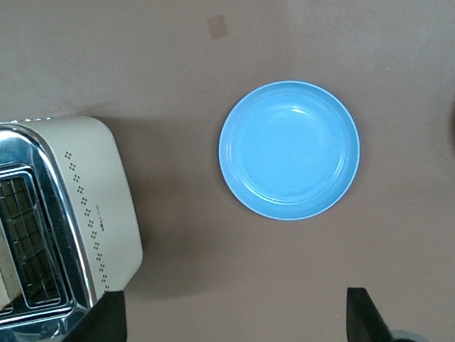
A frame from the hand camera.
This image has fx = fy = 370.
Not the length, the width: how wide is the plate at 290,141?
A. 0.200 m B. 0.427 m
A
whats closer to the camera the toaster at 43,176 or the plate at 290,141
A. the plate B. the toaster
B
